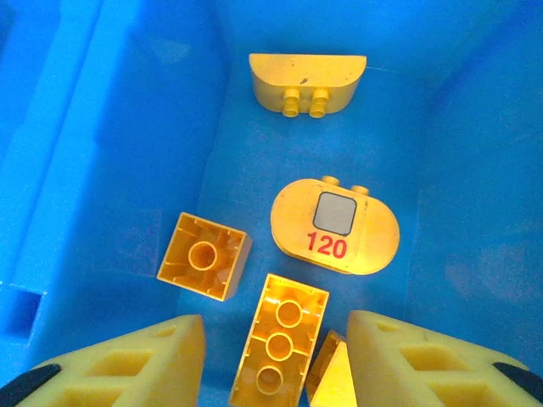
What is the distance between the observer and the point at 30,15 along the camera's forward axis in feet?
0.692

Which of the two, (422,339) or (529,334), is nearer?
(422,339)

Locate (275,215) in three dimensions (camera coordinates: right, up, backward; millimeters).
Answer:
(1, -6, -161)

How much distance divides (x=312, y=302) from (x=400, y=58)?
152mm

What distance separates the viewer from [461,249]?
14.6cm

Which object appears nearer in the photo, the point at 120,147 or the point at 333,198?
the point at 120,147

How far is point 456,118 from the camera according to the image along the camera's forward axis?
16.7cm

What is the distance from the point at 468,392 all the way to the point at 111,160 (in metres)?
0.104

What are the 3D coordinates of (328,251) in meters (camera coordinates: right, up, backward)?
(0.027, -0.022, -0.157)

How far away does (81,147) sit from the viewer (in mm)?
88

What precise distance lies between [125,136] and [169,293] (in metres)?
0.092

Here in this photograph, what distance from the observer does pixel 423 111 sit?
204 millimetres

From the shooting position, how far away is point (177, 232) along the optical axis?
0.497ft

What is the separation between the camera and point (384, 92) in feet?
0.680

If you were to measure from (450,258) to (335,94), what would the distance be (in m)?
0.104

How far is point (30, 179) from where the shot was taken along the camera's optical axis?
0.086 m

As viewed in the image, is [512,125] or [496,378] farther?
[512,125]

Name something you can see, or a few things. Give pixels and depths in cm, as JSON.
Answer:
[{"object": "blue bin", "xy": [110, 127], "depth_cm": 9.6}]
